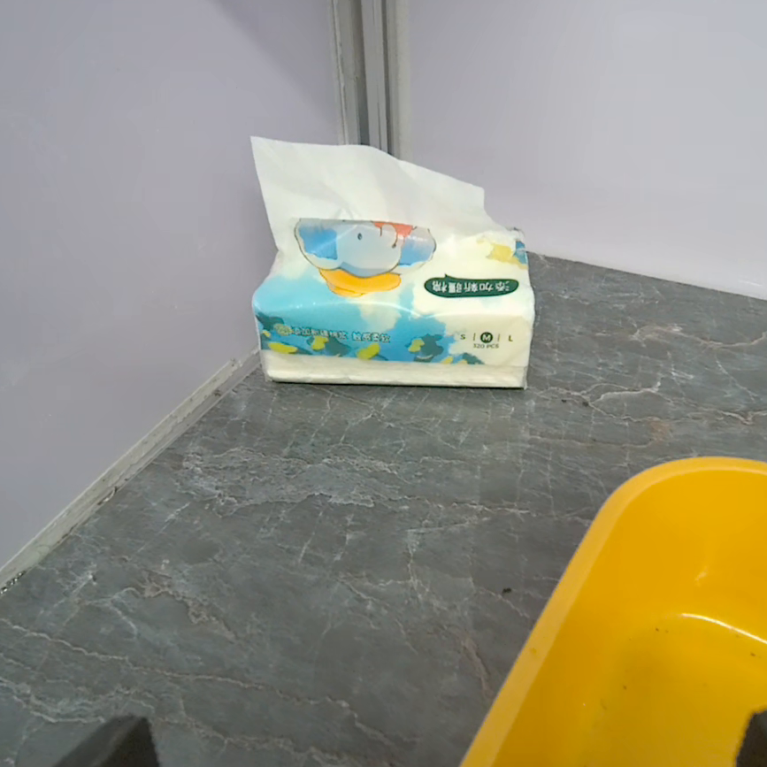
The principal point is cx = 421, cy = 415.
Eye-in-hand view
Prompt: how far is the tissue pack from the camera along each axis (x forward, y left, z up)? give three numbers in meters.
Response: (0.290, 0.020, 0.052)

